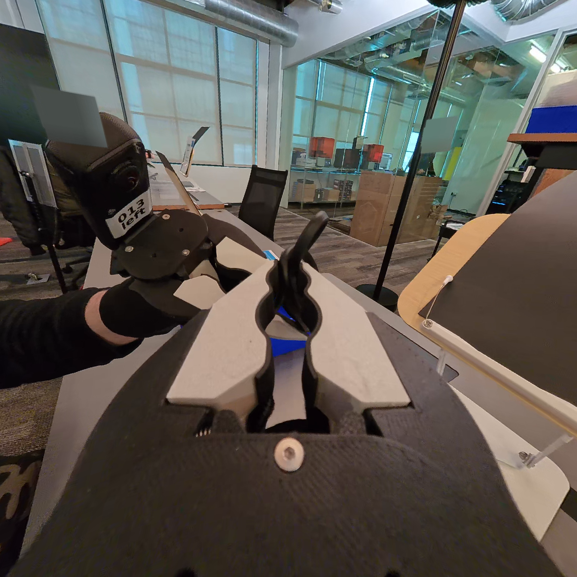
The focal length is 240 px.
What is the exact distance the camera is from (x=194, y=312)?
17.2cm

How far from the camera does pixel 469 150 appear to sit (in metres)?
3.614

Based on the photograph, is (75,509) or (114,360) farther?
(114,360)

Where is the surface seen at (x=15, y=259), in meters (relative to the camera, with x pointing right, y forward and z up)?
(-2.629, 2.334, 0.280)

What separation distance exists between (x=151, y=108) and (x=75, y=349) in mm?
5138

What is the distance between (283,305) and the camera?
15.7 cm

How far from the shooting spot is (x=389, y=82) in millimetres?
4886

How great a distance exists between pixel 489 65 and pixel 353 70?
8.109ft

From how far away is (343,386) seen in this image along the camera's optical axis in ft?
0.219

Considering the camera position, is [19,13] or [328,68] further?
[328,68]

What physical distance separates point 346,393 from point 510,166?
4597 millimetres

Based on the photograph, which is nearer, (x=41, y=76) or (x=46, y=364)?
(x=46, y=364)

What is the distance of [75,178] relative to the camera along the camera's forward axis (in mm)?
123

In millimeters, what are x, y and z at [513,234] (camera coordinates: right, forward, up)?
(343, 370, 82)

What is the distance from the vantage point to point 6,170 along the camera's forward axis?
4.526ft

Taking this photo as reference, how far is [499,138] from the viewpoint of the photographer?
3.261 meters

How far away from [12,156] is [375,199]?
336.4cm
